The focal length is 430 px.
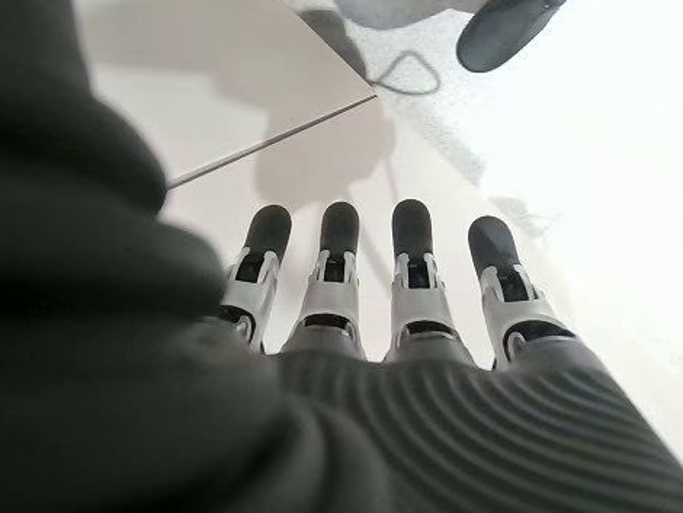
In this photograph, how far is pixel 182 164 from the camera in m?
0.17

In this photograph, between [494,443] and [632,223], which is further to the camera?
[632,223]

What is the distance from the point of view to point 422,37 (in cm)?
50.5

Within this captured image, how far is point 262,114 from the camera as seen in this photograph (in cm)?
24.4

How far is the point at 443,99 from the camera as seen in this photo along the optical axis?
53.5cm

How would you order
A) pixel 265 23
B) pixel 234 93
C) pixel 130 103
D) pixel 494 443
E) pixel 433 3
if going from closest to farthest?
pixel 494 443
pixel 130 103
pixel 234 93
pixel 265 23
pixel 433 3

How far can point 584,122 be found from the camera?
1.701ft

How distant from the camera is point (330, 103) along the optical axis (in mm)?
339

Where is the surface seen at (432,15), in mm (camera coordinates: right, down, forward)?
(107, -285, 495)

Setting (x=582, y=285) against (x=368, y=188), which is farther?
(x=582, y=285)

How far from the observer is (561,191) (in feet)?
1.81

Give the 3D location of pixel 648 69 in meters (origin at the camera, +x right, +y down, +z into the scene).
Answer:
(0.349, -0.213, 0.481)

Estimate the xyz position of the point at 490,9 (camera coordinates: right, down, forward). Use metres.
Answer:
(0.167, -0.278, 0.471)

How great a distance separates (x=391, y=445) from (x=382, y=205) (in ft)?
0.73

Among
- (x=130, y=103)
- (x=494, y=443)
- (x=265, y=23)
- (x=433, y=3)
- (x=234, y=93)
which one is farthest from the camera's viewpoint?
(x=433, y=3)

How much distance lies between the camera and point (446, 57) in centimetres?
51.2

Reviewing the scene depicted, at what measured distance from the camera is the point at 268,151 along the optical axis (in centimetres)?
22.0

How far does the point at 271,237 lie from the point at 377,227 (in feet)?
0.43

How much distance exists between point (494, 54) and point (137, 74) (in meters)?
0.44

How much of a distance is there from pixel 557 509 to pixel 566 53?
0.57 m

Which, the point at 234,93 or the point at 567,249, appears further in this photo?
the point at 567,249

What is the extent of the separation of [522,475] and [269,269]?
73 millimetres

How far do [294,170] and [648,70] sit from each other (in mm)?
483
